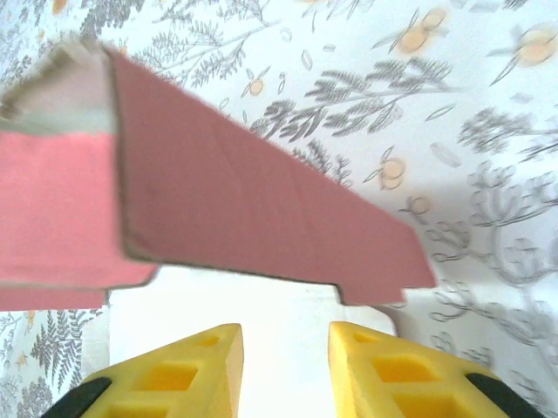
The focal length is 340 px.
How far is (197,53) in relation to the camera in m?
0.239

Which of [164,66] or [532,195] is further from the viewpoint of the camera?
[164,66]

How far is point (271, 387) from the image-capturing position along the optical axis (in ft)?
0.553

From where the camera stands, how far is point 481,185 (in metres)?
0.130

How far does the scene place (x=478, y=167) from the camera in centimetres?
13.2

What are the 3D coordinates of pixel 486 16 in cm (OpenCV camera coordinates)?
(8.4, -7.9, 13.8)

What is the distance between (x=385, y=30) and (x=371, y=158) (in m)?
0.063

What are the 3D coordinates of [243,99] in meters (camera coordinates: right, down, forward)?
(-0.023, -0.066, 0.207)

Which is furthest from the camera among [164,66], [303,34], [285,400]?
[164,66]

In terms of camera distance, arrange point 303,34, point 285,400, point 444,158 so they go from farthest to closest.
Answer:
point 303,34 → point 285,400 → point 444,158

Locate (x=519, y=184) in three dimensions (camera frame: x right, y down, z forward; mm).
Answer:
(87, -9, 124)

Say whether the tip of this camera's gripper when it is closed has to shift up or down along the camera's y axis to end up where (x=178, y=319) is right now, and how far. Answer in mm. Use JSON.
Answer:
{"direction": "down", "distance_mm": 33}

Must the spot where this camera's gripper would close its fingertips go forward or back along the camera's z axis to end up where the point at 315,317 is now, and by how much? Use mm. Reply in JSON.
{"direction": "forward", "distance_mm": 68}

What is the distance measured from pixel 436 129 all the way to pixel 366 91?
0.129 feet

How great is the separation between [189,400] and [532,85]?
15.1 cm

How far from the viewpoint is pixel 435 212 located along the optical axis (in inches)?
5.44

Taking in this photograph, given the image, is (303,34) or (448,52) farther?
(303,34)

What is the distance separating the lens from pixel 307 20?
0.189 metres

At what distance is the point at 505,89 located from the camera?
0.428 ft

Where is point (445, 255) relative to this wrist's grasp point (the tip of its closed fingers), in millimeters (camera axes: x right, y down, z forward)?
(64, -17, 41)

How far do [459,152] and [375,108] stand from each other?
1.72 inches

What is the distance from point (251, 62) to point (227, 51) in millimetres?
25

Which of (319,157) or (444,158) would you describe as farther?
(319,157)

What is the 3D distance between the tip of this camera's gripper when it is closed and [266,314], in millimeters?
86

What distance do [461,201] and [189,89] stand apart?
0.622ft

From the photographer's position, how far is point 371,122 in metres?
0.159

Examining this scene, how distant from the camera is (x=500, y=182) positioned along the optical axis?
12.7cm
